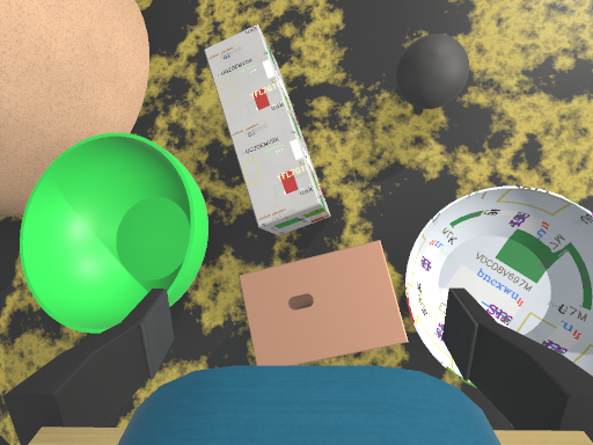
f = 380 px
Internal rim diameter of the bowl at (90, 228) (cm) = 11.7
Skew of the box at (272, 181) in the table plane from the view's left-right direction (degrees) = 72
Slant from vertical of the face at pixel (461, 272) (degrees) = 90
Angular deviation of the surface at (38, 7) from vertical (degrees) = 2
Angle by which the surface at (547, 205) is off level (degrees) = 74
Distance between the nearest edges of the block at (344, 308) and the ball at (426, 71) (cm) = 9.1
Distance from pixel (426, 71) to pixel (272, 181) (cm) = 10.8
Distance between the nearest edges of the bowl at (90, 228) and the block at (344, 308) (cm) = 3.4
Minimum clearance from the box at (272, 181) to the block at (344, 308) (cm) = 2.6
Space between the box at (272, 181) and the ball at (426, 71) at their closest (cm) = 6.8
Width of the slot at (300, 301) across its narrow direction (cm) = 0.7
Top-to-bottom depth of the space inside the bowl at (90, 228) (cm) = 5.1
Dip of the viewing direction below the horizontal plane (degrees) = 75
